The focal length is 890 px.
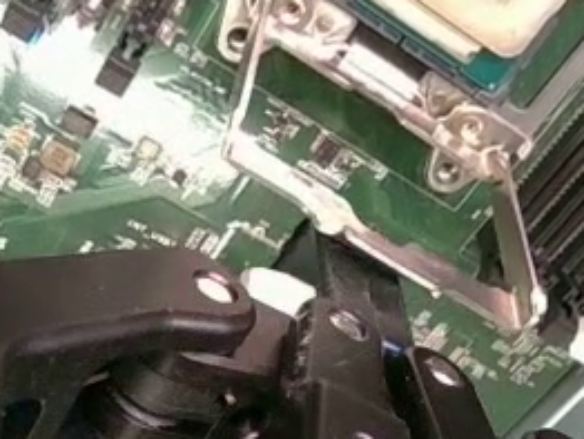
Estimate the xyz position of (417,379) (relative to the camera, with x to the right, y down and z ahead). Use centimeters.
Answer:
(1.8, 2.3, 12.6)

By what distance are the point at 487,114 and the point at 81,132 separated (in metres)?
0.09

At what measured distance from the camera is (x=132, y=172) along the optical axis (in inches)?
8.10

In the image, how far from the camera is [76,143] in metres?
0.20

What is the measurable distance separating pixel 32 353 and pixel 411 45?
0.404ft

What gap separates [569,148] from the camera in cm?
20.2

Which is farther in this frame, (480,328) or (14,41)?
(480,328)

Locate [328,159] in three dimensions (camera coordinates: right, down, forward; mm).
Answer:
(8, -13, 204)

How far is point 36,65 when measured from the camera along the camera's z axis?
194 millimetres

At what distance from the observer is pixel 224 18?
0.620 ft

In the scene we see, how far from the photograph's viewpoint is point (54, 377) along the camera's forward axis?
0.303ft

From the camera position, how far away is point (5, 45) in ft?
0.63

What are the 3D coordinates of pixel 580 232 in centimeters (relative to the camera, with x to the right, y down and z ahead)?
(6.8, 0.3, 21.1)

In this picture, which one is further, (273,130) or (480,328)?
(480,328)

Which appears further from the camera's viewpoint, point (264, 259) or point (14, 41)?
point (264, 259)

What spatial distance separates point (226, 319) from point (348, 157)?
0.10 metres

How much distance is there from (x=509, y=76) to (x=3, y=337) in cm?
13.7

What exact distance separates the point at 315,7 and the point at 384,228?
0.06 m

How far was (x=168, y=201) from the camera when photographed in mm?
209

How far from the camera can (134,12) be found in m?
0.19

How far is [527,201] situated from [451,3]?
5.2 centimetres
